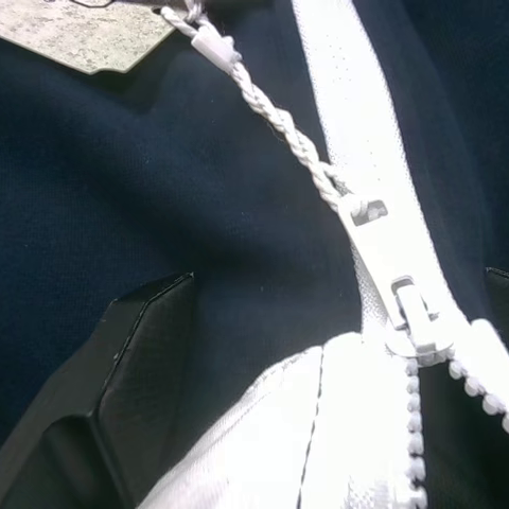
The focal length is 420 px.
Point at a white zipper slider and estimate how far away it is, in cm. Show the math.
Position in the image: (373, 228)
Endpoints: (357, 197), (425, 355)
Apparent span = √((425 − 357)² + (355 − 197)²) = 172 px
True span ≈ 3.6 cm
Depth = focal length × true span / apparent span = 420 × 3.6 / 172 = 8.8 cm
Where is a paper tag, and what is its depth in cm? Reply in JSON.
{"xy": [91, 36], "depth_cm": 10.7}
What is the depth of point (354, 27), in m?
0.110
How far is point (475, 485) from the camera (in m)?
0.072
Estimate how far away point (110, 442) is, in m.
0.062
